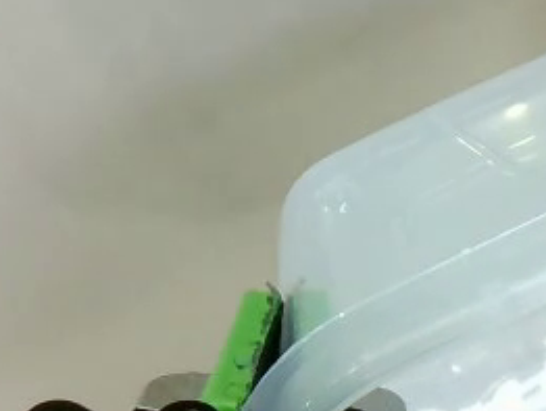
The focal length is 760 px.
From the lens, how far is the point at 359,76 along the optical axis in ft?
1.180

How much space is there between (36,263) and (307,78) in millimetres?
166

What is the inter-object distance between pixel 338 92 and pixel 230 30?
0.061 m

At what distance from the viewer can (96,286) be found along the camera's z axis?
383mm

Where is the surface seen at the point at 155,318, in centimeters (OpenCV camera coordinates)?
(-6.2, 6.0, 39.2)

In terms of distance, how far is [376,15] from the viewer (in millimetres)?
350

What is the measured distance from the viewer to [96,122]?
1.157ft

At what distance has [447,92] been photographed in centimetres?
36.7

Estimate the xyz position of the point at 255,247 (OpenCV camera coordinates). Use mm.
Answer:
(-9, 21, 385)

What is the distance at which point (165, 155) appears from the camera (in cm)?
36.3

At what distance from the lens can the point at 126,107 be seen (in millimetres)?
352

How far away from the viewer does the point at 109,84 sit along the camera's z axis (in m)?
0.348

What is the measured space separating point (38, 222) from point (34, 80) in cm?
7.2

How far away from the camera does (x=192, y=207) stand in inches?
14.70

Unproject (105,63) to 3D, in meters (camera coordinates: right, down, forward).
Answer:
(-0.079, -0.066, 0.344)
